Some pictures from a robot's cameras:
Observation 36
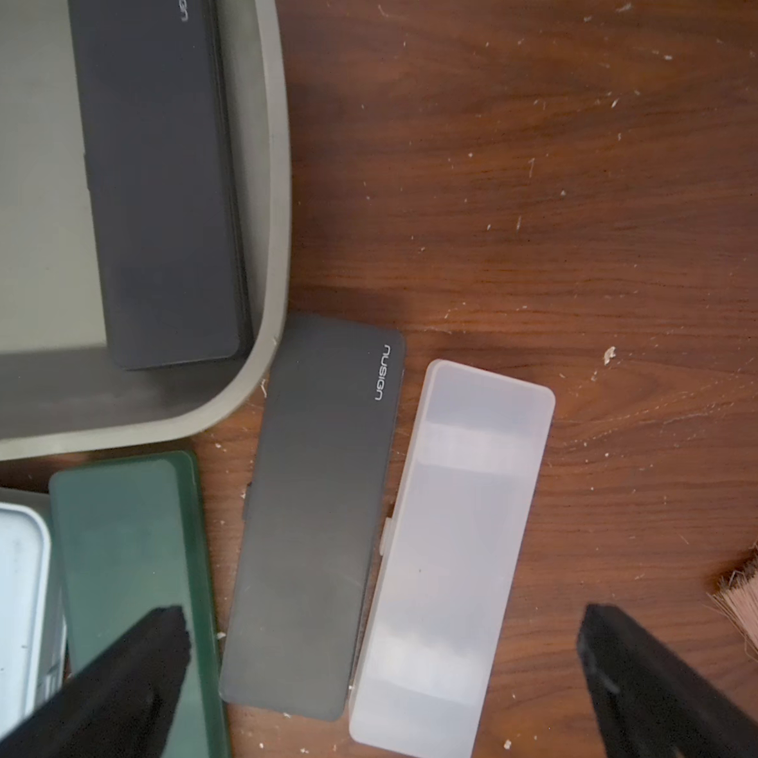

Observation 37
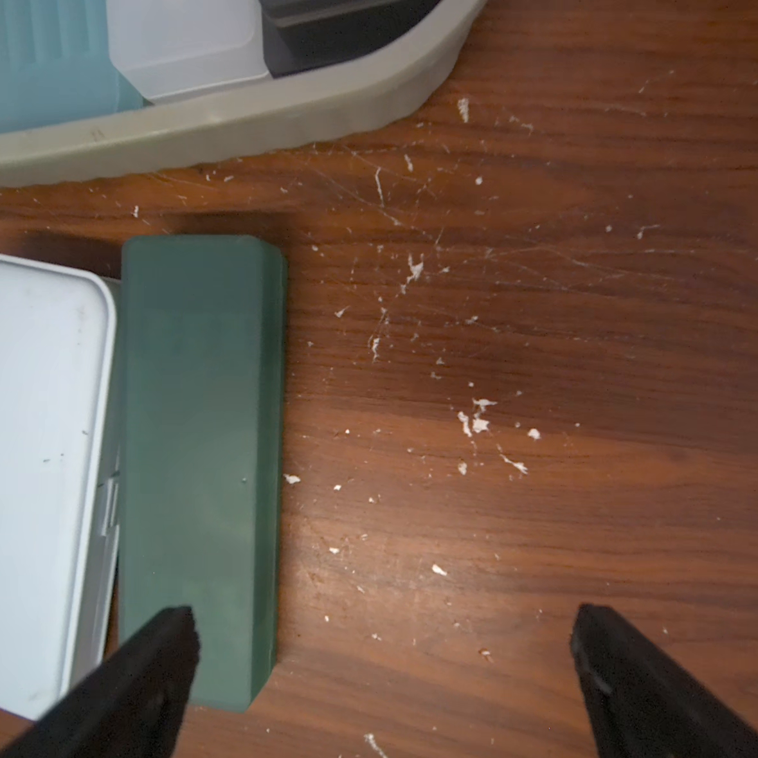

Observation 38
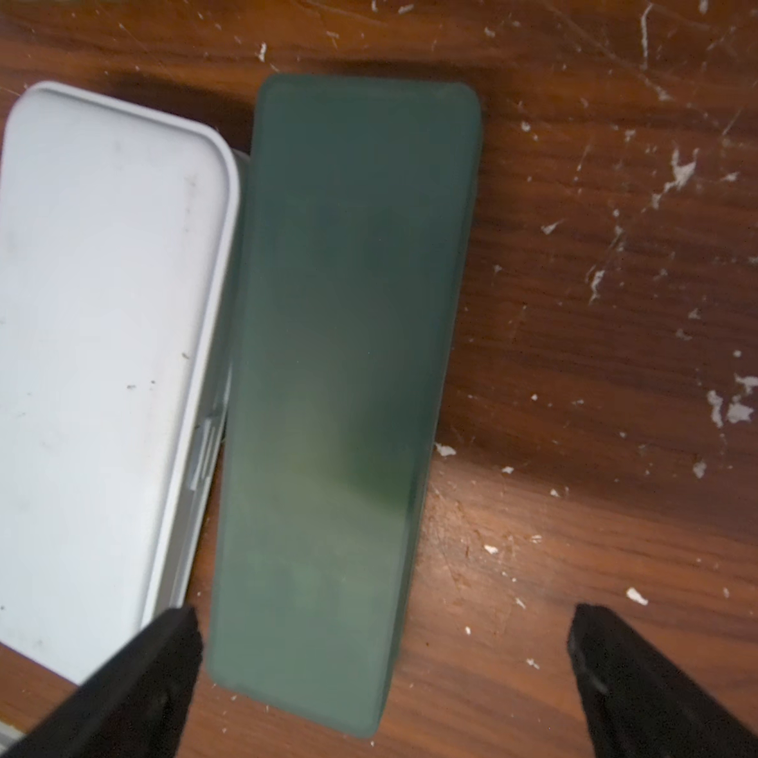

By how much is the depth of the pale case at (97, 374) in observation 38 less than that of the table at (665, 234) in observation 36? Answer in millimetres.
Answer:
104 mm
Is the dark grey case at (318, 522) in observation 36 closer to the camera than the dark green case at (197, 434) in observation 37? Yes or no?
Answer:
no
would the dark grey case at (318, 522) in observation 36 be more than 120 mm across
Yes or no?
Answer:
no
